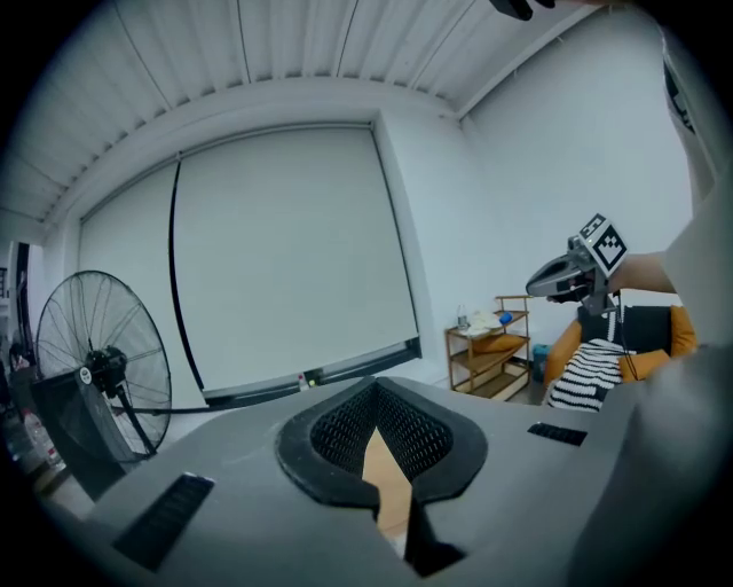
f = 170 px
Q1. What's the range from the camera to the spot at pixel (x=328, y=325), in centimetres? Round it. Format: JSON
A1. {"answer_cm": 116}

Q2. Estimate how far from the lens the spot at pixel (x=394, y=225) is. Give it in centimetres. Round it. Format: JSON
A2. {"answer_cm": 131}

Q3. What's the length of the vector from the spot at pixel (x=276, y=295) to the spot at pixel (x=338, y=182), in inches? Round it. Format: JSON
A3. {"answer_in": 37}

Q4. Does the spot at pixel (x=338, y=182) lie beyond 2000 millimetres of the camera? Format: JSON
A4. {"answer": false}

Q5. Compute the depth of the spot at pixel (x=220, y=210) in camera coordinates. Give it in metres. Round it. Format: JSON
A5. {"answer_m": 0.92}

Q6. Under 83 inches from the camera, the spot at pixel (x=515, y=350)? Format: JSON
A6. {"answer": true}

